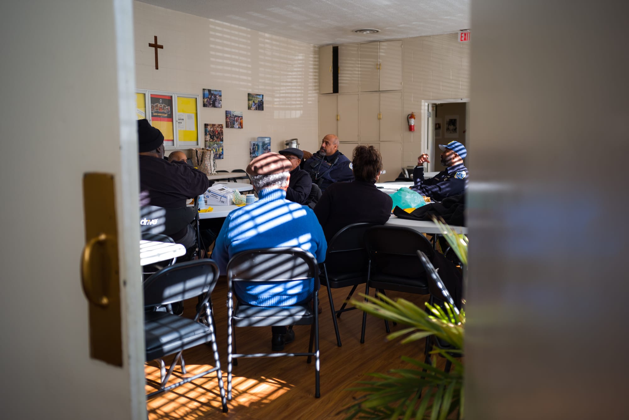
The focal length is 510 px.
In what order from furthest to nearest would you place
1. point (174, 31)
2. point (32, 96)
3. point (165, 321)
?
point (174, 31)
point (165, 321)
point (32, 96)

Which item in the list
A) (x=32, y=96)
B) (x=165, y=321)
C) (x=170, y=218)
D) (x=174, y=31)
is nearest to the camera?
(x=32, y=96)

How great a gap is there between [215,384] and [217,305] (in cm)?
133

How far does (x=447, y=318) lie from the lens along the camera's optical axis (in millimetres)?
1539

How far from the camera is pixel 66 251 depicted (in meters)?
1.13

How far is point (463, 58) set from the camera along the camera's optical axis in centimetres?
905

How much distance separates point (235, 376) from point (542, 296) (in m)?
2.27

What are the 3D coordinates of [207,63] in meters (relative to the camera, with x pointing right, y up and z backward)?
(-1.70, 2.32, -8.11)

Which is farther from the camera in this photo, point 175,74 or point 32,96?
point 175,74

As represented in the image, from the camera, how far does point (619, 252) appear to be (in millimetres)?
912

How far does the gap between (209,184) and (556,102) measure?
5.48 meters

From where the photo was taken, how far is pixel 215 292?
14.7 feet

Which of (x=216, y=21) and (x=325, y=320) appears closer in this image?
(x=325, y=320)

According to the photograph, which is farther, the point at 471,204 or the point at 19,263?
the point at 19,263

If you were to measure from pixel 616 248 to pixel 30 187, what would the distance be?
4.06ft

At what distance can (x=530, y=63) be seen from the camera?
36.4 inches

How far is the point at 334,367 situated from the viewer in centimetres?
299

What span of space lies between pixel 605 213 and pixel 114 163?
3.06 feet

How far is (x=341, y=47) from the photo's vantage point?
9.90 meters

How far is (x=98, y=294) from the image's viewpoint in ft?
3.51

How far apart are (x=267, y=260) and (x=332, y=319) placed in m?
1.39

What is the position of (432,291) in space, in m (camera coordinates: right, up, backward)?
(0.54, -0.37, -2.33)

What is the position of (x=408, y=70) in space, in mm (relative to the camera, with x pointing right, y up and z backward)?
(1737, 2595, -9492)
